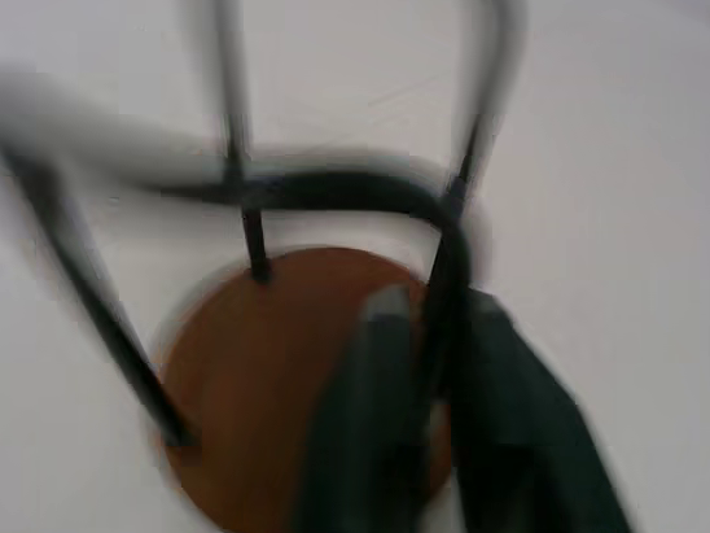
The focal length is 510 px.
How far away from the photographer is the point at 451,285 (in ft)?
0.273

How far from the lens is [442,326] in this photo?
0.270 feet

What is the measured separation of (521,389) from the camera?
0.068m

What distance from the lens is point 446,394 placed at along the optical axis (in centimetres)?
8.2

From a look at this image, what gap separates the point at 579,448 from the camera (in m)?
0.063
